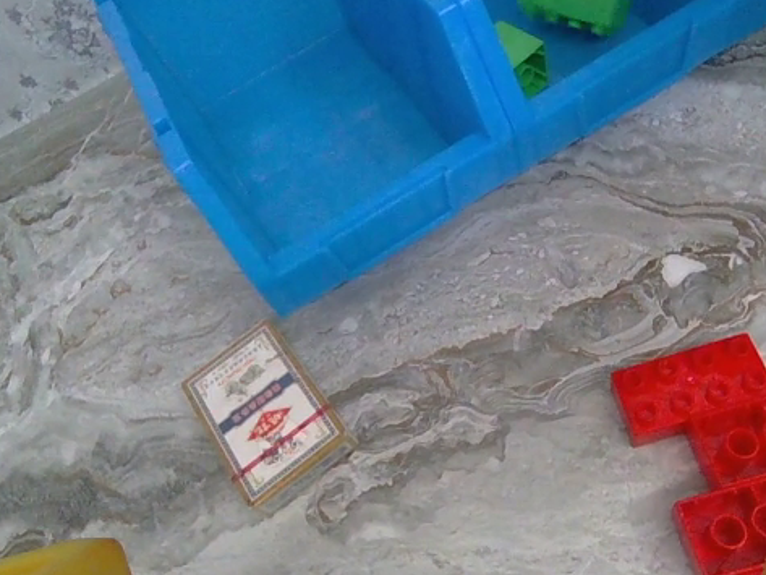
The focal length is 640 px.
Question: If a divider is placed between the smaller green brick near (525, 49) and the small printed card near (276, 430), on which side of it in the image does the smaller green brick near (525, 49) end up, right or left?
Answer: right

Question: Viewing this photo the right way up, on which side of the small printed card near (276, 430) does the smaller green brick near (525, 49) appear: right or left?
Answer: right

